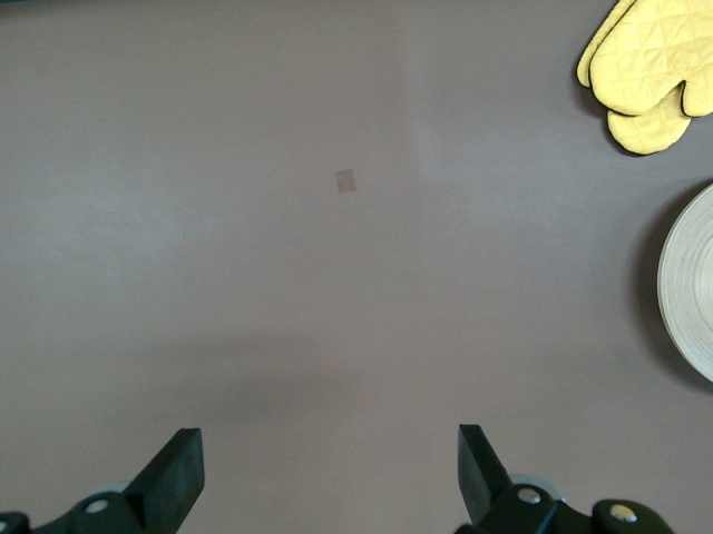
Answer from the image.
**Find the depth of the spot at (291, 174).**
Looks like 0.58 m.

**What is the distance between the camera and the spot at (250, 383)?**
Depth: 0.60 m.

**what's the real distance the spot at (172, 233) to the spot at (104, 82)**
They're about 0.23 m apart.

**The spot at (480, 474) or the spot at (104, 82), farther from camera?**
The spot at (104, 82) sits farther back.

**How far is the spot at (250, 383) to the spot at (480, 474)?**
Close to 0.52 m.

**Tell me how far into the scene the spot at (516, 219) sits, measured from the camera.**
I'd say 0.57 m.

**camera to the spot at (290, 309) distance pls**
Depth: 0.59 m.

**Estimate how far from the lens the spot at (172, 233) is.**
Approximately 0.59 m.

